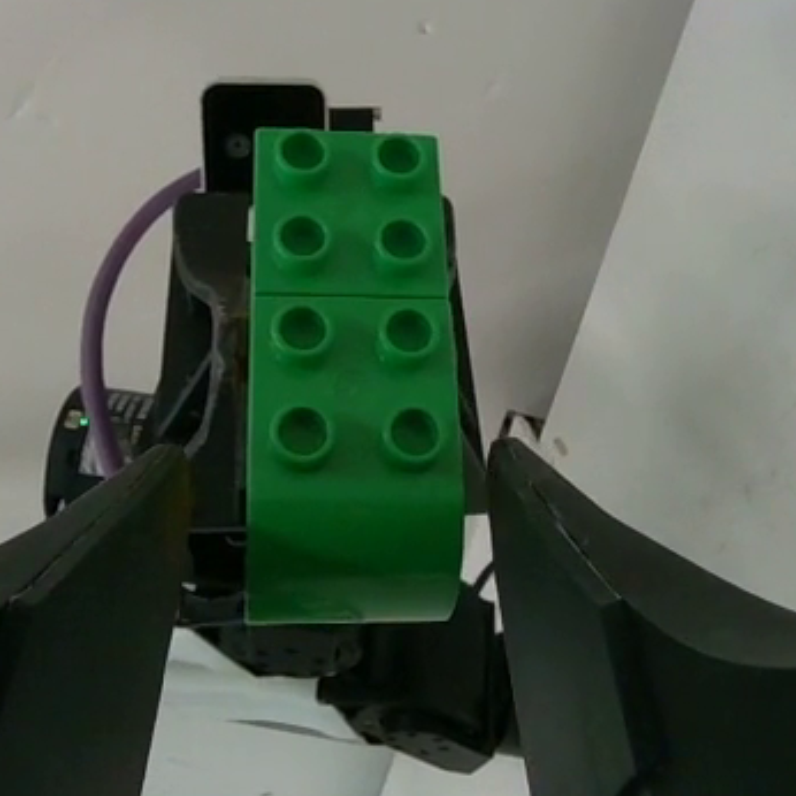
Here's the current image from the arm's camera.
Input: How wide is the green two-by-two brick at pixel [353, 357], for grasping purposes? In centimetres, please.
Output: 3.1 centimetres
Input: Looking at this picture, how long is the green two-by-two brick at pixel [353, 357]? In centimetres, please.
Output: 8.0 centimetres
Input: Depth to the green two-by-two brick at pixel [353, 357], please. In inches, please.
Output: 5.5 inches
